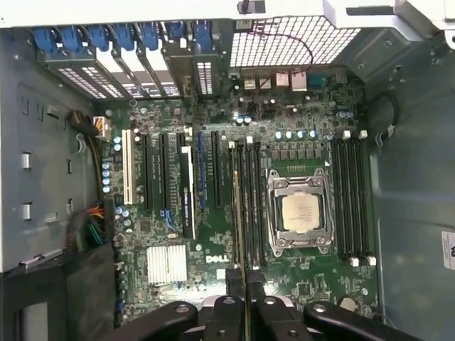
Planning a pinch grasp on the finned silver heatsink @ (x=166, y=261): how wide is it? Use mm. 43 mm
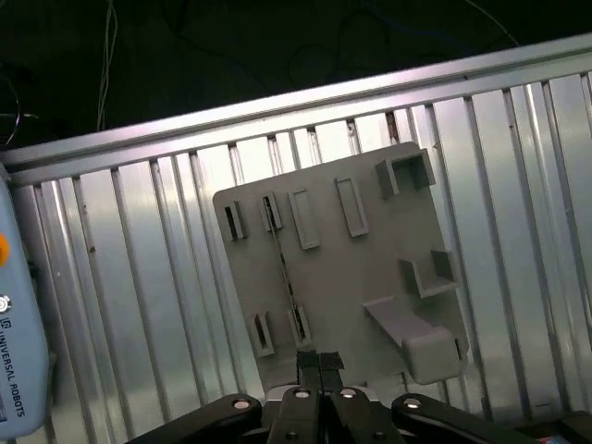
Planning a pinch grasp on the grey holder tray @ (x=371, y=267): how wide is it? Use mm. 200 mm
